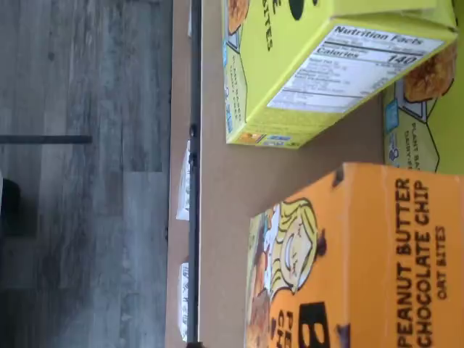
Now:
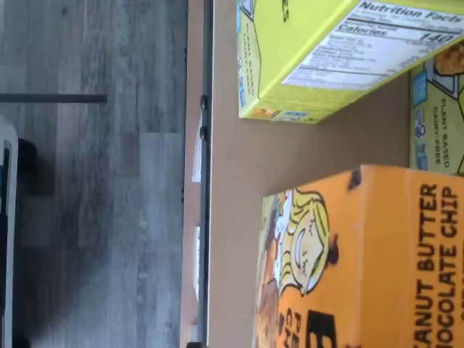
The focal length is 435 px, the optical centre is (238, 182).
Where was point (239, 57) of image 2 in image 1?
[226, 87]
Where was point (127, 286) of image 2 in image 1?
[110, 329]
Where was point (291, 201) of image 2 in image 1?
[279, 213]
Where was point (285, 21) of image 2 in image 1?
[269, 49]
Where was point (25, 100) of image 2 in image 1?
[10, 141]
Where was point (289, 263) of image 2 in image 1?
[279, 269]
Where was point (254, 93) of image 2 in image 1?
[240, 118]
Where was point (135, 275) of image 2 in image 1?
[118, 317]
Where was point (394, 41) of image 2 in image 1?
[365, 63]
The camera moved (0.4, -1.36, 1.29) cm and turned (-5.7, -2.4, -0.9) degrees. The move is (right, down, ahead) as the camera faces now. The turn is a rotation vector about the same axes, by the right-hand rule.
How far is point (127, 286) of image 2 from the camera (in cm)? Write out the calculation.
Match in image 1: (110, 329)
Lens distortion: small
With the camera's turn undone = (110, 329) rotated by (5.7, 2.4, 0.9) degrees = (131, 279)
Shift in y = 279 - 286 = -7 px, too small to triangulate
Depth: about 92.7 cm
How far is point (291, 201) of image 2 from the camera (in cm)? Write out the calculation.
Match in image 1: (279, 213)
Lens distortion: small
With the camera's turn undone = (279, 213) rotated by (5.7, 2.4, 0.9) degrees = (297, 170)
Shift in y = 170 - 201 = -31 px
Pixels from centre = 170 - 182 = -12 px
Depth = (focal length * move down - pixels from centre * move ahead) / shift = (435 * (-1.36) - (-12) * 1.29) / (-31) = (-591.6 - (-15.48)) / (-31) = -576.12 / (-31) = 18.6 cm
